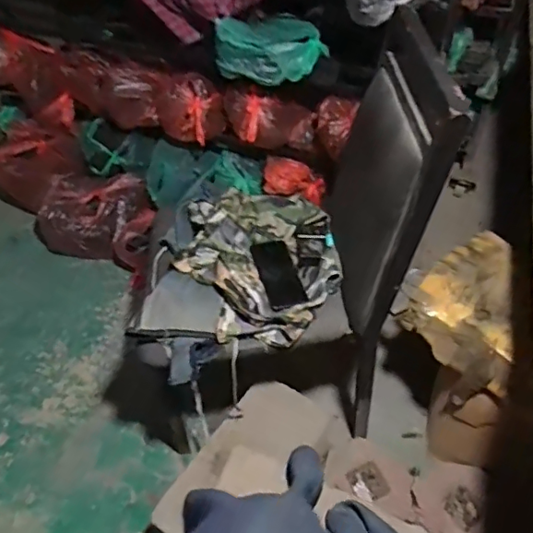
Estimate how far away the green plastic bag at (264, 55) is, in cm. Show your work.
Edge pixels: (215, 53), (328, 47)
Actual size: about 28.2 cm
Size in pixels = sqrt((328 - 215)^2 + (53 - 47)^2) = 113 px
Focal length: about 530 px
Depth = focal length * actual size / size in pixels = 530 * 28.2 / 113 = 132.3 cm
